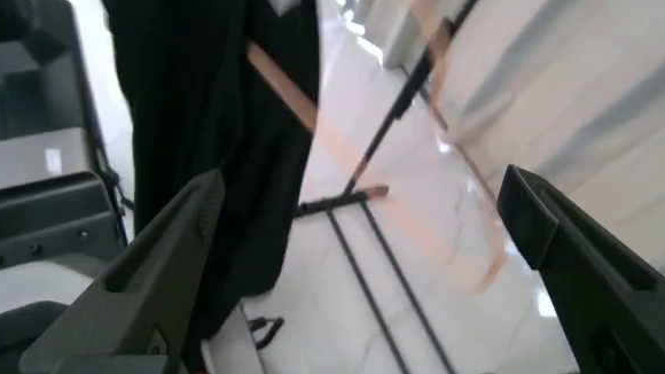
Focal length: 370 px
what depth is pixel (396, 250) at
(in m)
Answer:
1.32 metres
Need depth of pixel (327, 350) from the camera. (in m)
Answer:
1.06 metres
how far is it pixel (327, 350) to pixel (475, 226)
(in m)
Answer:
0.80 metres
Depth estimate for pixel (475, 226), please. (in m)
Answer:
1.50 metres
Quick one: depth of pixel (467, 302), in m?
Answer:
1.30 metres
